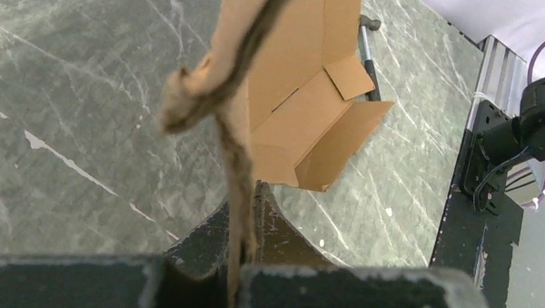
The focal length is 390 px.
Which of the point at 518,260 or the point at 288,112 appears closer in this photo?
the point at 288,112

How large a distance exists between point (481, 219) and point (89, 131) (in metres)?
0.501

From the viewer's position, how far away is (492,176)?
561mm

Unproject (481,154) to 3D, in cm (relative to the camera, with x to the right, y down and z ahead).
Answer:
(30.8, 0.1, 57.5)

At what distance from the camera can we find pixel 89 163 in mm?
362

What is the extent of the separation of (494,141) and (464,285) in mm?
608

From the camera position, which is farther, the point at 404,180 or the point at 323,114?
the point at 404,180

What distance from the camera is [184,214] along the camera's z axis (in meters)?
0.379

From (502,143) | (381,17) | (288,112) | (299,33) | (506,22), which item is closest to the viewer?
(299,33)

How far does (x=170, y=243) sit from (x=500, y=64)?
67.7cm

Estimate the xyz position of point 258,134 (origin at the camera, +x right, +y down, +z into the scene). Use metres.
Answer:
(-0.015, -0.021, 0.420)

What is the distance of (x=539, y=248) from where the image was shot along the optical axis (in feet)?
1.836

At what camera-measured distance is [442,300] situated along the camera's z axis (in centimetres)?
3.2

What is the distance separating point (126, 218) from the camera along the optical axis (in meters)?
0.356

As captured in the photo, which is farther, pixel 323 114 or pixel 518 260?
pixel 518 260

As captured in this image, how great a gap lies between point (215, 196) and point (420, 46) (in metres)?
0.450

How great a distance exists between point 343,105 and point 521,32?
48.8 centimetres

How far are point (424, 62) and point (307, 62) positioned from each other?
288mm

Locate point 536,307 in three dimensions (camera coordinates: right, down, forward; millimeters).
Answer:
(343, 199, 512)

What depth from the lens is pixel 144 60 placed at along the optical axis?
42.7 centimetres

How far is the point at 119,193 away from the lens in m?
0.361

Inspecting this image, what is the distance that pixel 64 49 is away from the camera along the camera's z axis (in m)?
0.395

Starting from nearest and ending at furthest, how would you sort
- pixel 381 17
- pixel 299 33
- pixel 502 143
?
1. pixel 299 33
2. pixel 502 143
3. pixel 381 17
